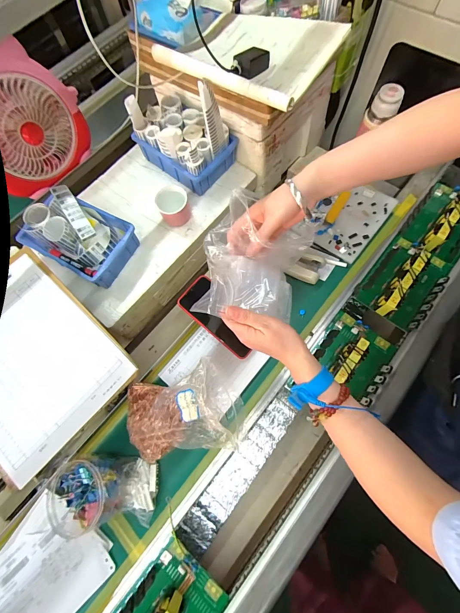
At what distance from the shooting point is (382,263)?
0.57 meters

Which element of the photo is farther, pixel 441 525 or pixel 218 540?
pixel 218 540

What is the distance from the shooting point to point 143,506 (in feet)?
1.39

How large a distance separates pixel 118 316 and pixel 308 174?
40.2 centimetres

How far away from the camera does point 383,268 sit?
56.7 cm

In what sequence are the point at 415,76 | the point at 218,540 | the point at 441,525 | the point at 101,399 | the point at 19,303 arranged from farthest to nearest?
the point at 415,76, the point at 218,540, the point at 19,303, the point at 101,399, the point at 441,525

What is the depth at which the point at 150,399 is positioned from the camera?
0.45 metres

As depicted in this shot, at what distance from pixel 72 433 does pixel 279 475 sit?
1.287ft

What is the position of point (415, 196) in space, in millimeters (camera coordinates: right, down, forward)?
(410, -242, 608)

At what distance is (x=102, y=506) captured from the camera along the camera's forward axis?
0.40 meters

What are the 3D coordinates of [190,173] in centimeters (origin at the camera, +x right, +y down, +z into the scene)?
(-7.7, -25.9, 53.8)

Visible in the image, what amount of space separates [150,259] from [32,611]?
57.4 cm

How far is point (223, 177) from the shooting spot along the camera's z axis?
0.60 meters

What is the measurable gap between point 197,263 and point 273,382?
0.32 meters

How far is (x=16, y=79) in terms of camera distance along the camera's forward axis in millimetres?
498

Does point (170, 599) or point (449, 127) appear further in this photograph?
point (170, 599)

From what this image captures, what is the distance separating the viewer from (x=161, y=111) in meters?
0.56

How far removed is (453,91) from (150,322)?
1.978 feet

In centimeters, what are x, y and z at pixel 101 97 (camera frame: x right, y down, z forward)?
(-34.4, -56.1, 74.0)

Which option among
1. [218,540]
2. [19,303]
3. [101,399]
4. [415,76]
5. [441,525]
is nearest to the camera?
[441,525]

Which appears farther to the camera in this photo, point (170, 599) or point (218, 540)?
point (218, 540)

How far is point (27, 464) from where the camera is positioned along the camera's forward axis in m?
0.37

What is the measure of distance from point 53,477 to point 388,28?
42.59 inches
